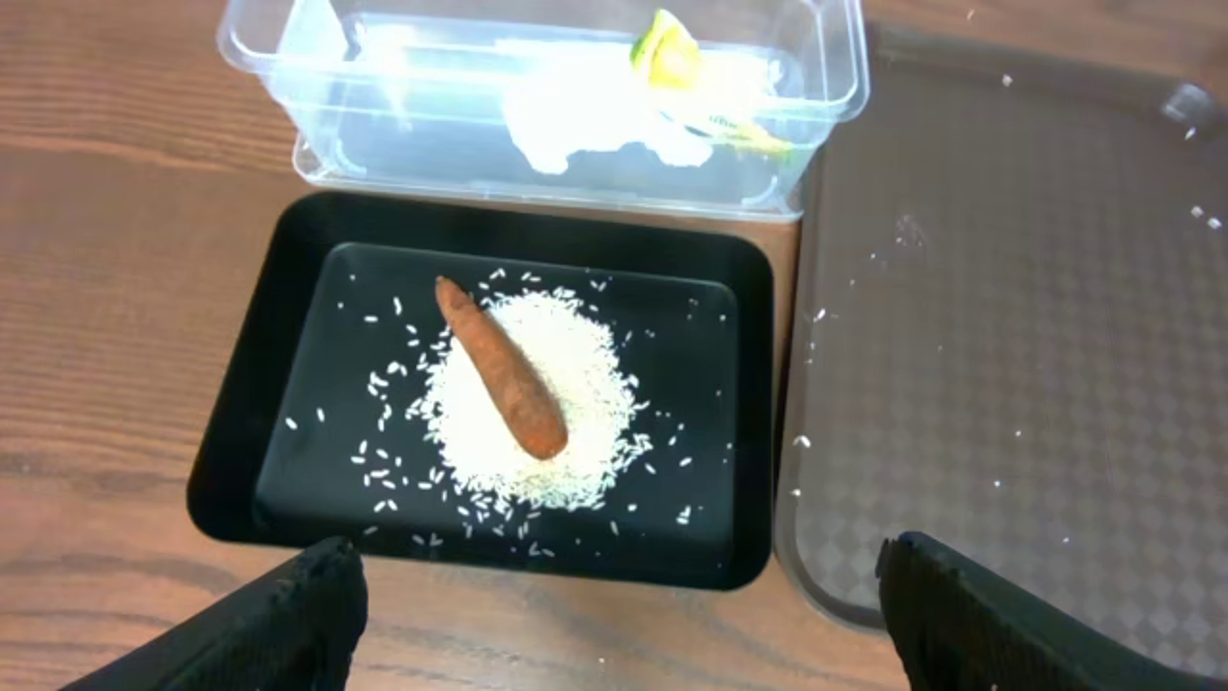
How wide is the black tray located at <365, 248>, so I know how far to open the claw? Round it. about 19 centimetres
Determine the length of the black tray located at <365, 248>. Round it. about 28 centimetres
